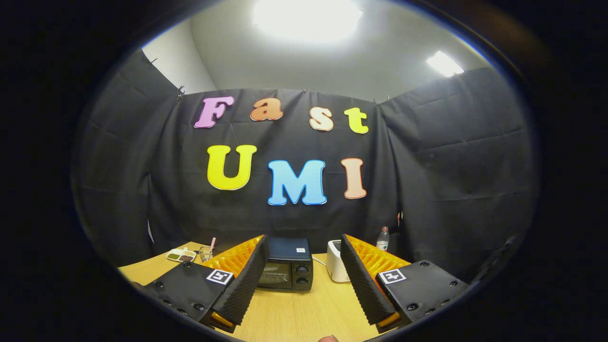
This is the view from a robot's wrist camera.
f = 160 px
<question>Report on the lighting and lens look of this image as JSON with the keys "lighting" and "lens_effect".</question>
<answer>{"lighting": "bright overhead lights", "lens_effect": "fisheye view with dark edges"}</answer>
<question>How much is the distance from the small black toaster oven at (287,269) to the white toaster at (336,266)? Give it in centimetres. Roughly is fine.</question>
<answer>19</answer>
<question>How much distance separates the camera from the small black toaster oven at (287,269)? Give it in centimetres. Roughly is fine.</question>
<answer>38</answer>
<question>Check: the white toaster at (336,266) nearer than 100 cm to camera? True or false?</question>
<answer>True.</answer>
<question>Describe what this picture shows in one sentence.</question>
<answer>A fisheye view from a gripper shows a table with a black toaster oven, a white appliance and a bottle in front of a black curtain with colourful letters spelling "Fast UMI".</answer>
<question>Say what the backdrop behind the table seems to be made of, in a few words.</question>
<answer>Black fabric</answer>
